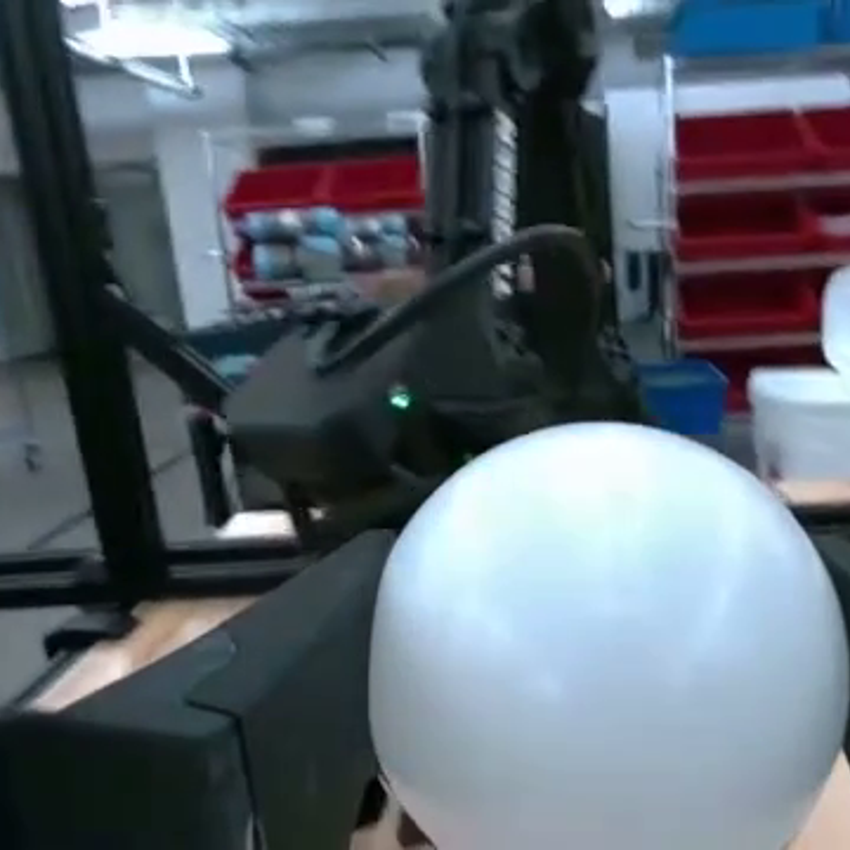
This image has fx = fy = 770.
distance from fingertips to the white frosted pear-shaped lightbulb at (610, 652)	1 in.
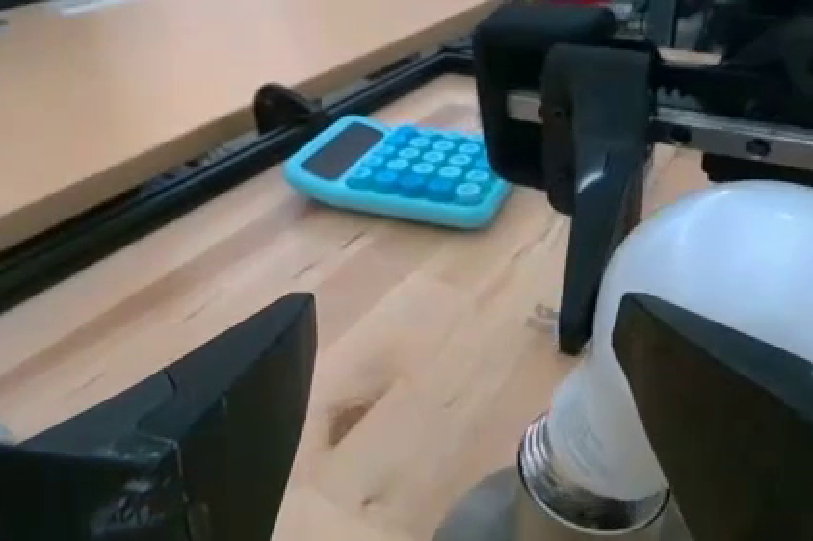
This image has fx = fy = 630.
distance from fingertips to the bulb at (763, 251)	2 in.
